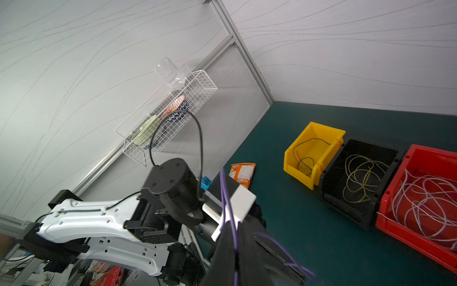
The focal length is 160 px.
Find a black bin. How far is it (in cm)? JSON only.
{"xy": [334, 183], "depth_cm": 45.2}
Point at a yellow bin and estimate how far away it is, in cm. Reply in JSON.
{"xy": [308, 156], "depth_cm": 56.2}
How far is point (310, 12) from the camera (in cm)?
51.3
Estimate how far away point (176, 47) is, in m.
0.64
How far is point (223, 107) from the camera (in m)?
0.80
